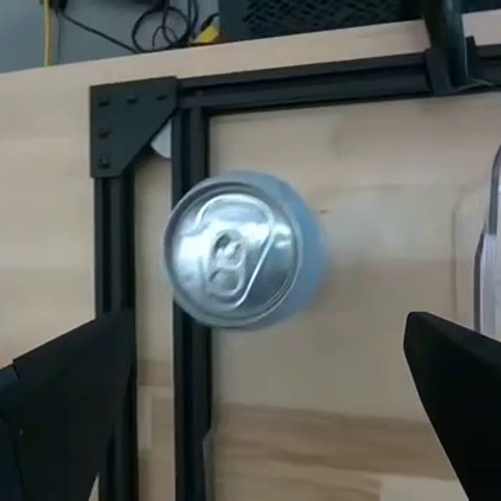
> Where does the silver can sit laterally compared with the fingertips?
Left: 0.004 metres
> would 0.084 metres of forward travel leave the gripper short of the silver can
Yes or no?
No
